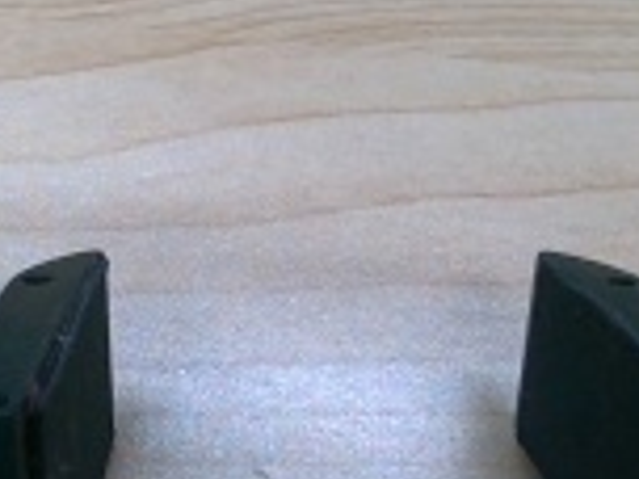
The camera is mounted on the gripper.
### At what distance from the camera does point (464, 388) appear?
0.114 m

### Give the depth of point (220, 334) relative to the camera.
0.115 m

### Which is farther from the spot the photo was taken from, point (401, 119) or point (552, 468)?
point (401, 119)

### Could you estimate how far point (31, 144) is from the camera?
0.129 m

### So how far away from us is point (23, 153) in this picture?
0.128 m

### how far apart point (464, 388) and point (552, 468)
0.022 m

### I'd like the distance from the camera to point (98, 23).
0.142 m

